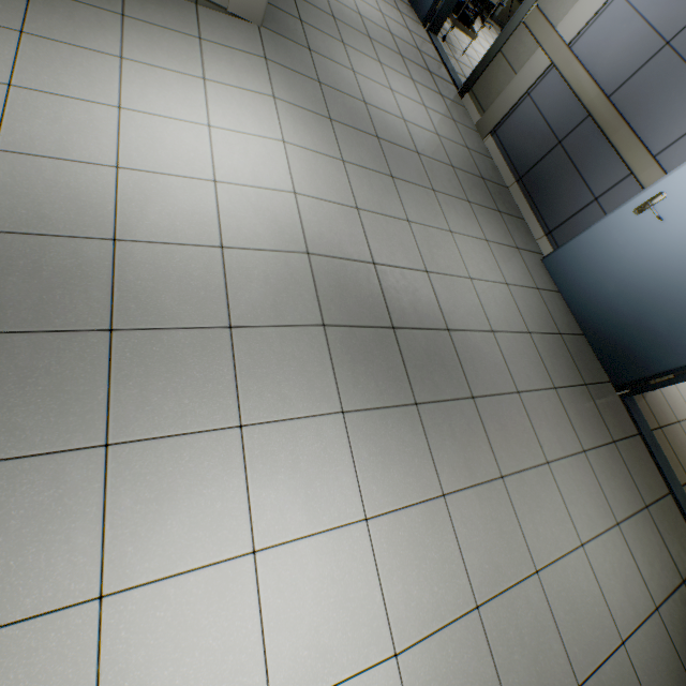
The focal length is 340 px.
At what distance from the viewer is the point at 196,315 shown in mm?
1687

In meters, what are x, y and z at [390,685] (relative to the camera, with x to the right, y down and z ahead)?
(0.19, 1.33, 1.33)

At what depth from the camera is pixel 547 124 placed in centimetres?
383

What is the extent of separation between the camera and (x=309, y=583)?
1.38 metres

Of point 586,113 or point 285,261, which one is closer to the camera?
point 285,261

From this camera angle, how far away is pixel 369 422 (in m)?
1.80

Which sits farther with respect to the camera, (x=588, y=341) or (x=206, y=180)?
(x=588, y=341)

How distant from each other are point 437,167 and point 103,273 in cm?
319

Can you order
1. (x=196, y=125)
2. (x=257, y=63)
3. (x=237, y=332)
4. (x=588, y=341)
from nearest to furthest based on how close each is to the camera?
(x=237, y=332), (x=196, y=125), (x=257, y=63), (x=588, y=341)

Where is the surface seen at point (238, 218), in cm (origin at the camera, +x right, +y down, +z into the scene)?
(-62, -74, 204)

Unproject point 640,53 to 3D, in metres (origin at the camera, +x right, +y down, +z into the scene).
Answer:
(2.71, -2.64, 3.12)

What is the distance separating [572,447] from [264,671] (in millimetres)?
2426

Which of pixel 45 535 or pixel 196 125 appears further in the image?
pixel 196 125

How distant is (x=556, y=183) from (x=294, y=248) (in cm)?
331

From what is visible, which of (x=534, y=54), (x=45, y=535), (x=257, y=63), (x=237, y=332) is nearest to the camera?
(x=45, y=535)

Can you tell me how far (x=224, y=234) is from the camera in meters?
1.95

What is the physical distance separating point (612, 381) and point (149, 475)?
12.4ft

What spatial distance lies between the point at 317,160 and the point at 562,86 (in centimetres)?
311

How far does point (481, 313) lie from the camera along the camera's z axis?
274cm

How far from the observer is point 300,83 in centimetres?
295

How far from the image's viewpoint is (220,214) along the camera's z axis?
200 cm

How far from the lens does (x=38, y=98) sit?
6.19 ft

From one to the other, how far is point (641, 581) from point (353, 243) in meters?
2.96
